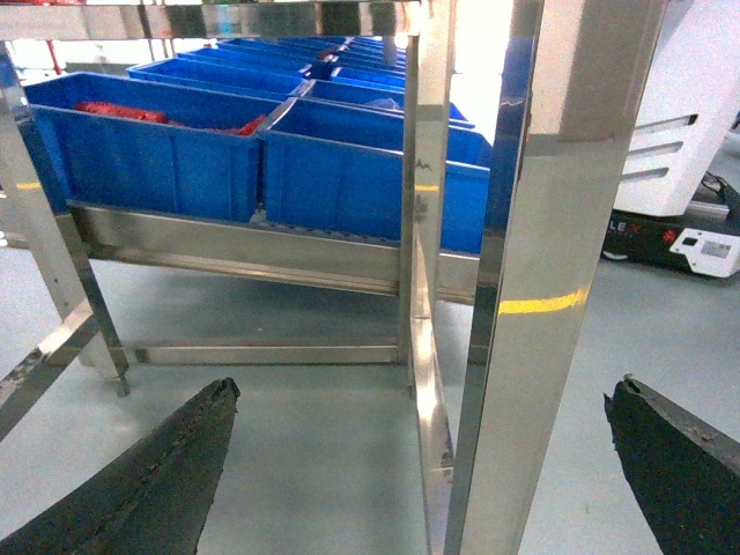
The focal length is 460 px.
How far is the steel rack post at (545, 265) from me, looking through this camera, in cm? Just the number.

18.1

What's the depth to the surface at (701, 236), in cm? Just the number.

126.0

Let me know the depth of the surface at (513, 456). Answer in cm. Just the number.

24.3

Find the distance between the surface at (49, 170) and the camera. Answer in cm. Just the number.

69.0

Does the camera see the surface at (712, 500) at a greater distance than the surface at (687, 172)? (Y/N)

N.

